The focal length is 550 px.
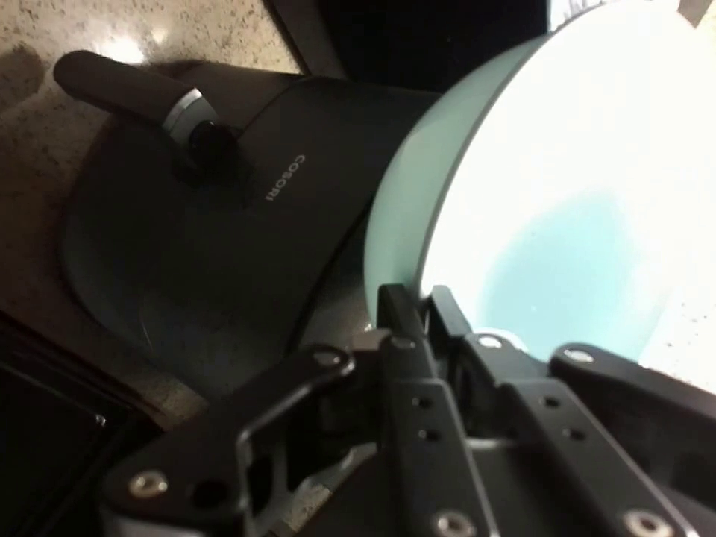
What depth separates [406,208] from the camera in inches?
6.93

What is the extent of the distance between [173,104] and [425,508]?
11.91 inches

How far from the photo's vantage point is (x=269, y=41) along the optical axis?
53.4cm

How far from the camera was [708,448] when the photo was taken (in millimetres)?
103

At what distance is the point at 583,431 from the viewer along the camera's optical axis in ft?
0.308

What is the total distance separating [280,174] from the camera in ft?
1.048

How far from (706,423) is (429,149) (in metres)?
0.104

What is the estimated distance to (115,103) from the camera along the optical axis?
33.5 centimetres

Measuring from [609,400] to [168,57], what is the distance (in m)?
0.457

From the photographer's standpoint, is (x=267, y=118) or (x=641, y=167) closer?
(x=641, y=167)

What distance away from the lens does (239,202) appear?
0.320 metres

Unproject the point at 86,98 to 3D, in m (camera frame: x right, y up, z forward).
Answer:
(-0.182, 0.114, 0.355)

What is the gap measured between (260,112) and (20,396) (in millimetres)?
272

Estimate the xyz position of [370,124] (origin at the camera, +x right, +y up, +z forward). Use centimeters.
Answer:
(0.7, 8.3, 31.7)

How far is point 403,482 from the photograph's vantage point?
78mm

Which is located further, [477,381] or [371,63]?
[371,63]

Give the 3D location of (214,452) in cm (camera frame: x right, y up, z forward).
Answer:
(-2.4, -3.1, 9.1)

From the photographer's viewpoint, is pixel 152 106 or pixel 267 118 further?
pixel 267 118

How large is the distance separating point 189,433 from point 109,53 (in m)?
0.421

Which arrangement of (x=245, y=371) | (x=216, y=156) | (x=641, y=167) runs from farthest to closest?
1. (x=216, y=156)
2. (x=245, y=371)
3. (x=641, y=167)

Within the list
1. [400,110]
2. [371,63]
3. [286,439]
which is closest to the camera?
[286,439]

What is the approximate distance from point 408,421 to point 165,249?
273mm

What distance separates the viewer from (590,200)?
246 millimetres
